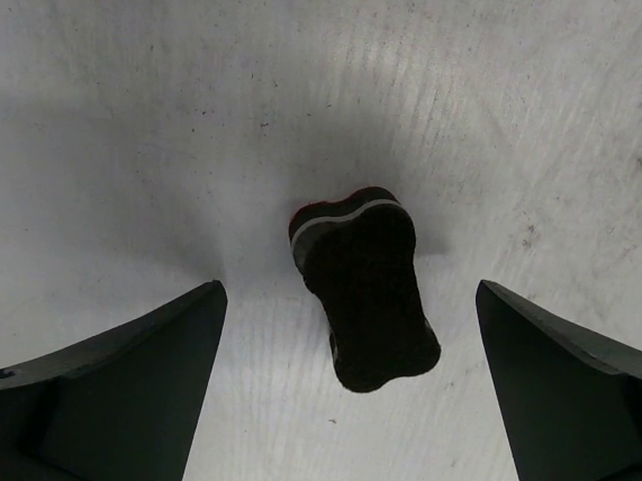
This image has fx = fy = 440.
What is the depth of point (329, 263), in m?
0.135
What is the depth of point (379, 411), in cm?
19.6
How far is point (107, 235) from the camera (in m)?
0.142
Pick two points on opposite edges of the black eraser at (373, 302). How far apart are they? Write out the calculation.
Real span ≈ 6.8 cm
Edges: (339, 201), (399, 376)
Span in pixels = √((399 − 339)² + (376 − 201)²) = 185 px
